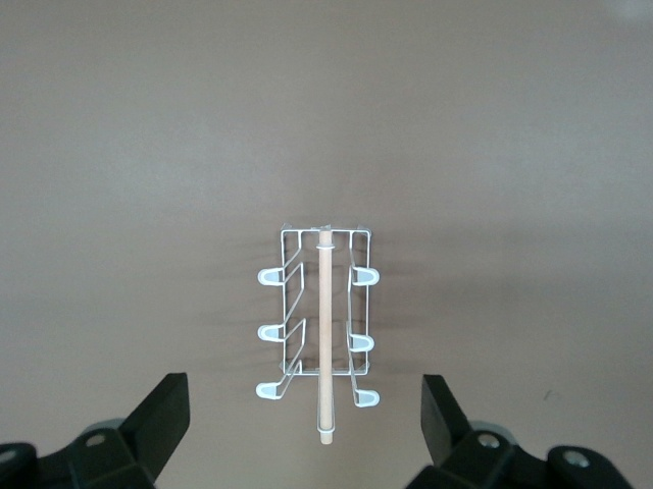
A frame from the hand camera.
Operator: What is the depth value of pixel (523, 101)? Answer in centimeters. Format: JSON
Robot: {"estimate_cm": 57.4}
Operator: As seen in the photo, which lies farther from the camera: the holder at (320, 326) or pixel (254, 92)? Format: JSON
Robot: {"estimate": "pixel (254, 92)"}
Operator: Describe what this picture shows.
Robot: A white wire rack with rounded hook tips and a wooden rod down its middle sits on a plain greyish surface, with two black gripper fingers at the bottom edges.
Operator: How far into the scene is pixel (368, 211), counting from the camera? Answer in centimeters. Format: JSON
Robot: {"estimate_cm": 59.6}
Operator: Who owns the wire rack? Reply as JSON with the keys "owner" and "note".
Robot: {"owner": null, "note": "The photo does not show who owns the rack."}
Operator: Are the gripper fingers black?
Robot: Yes, they're black.
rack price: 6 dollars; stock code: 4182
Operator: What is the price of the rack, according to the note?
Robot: 6 dollars
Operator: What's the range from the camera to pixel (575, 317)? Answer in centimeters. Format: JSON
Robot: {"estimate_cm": 61.7}
